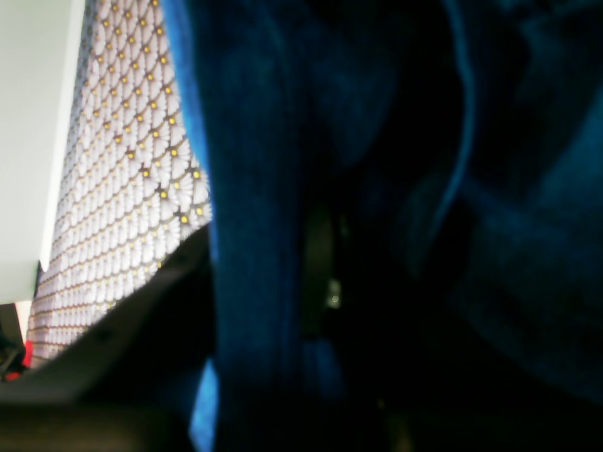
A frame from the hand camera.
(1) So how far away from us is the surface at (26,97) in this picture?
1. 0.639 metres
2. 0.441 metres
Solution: 2
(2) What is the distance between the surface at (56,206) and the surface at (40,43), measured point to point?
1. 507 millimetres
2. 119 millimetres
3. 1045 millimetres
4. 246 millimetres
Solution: 4
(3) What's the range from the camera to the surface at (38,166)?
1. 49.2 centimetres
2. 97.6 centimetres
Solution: 1
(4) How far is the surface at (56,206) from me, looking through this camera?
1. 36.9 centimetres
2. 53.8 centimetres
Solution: 2
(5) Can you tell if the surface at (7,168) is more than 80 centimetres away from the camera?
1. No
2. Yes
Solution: 1
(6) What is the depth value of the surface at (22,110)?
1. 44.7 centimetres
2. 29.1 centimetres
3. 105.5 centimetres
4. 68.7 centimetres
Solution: 1
